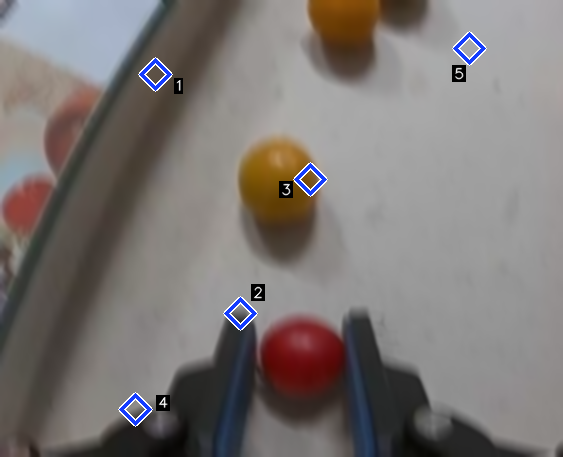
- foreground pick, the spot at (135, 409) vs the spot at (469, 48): spot at (135, 409)
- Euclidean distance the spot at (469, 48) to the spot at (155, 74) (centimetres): 10.2
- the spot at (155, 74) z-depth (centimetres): 12.9
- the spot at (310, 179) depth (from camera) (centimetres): 12.3
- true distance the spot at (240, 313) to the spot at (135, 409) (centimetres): 4.1
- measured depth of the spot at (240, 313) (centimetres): 13.1
